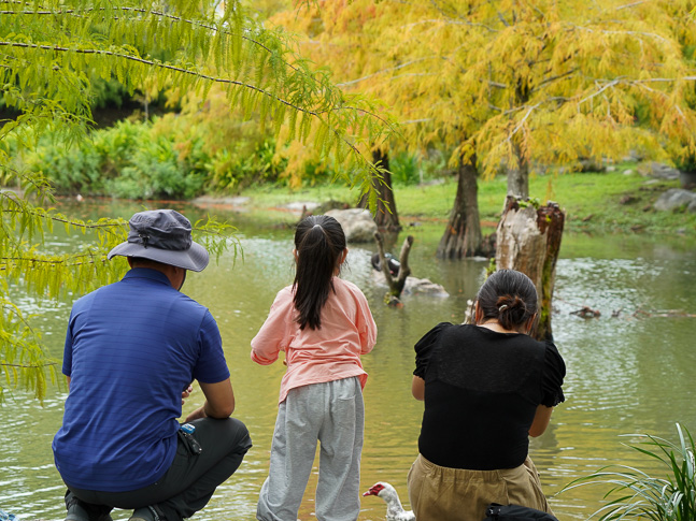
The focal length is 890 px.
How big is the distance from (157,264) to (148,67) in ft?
2.93

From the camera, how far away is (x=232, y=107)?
3569 millimetres

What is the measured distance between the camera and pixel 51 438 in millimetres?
6288

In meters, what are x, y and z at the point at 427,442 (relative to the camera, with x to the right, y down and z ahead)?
(0.31, 0.70, 3.42)

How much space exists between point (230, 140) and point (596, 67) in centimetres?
1065

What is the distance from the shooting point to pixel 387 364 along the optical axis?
8.53m

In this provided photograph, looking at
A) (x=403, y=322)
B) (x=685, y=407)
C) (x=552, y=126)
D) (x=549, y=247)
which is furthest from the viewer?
(x=552, y=126)

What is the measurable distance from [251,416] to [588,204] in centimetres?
1980

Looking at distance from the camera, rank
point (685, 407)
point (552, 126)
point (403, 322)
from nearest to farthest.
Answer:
point (685, 407) < point (403, 322) < point (552, 126)

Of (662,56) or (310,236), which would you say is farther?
(662,56)

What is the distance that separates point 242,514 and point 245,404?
2265mm

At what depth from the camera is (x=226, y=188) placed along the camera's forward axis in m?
29.4

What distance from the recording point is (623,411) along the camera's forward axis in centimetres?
712

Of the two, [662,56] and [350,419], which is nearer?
[350,419]

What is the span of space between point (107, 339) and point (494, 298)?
1468 mm

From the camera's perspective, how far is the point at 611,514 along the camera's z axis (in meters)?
3.96

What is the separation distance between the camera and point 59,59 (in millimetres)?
3595

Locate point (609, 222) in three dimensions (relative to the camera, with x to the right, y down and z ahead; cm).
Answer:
(675, -97, 2313)

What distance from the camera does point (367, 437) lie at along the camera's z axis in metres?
6.36

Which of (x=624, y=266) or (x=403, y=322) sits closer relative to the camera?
(x=403, y=322)

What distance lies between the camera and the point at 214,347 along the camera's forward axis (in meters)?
3.33

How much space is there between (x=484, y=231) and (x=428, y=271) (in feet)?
19.3

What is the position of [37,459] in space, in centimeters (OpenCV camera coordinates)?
(-206, 132, 580)
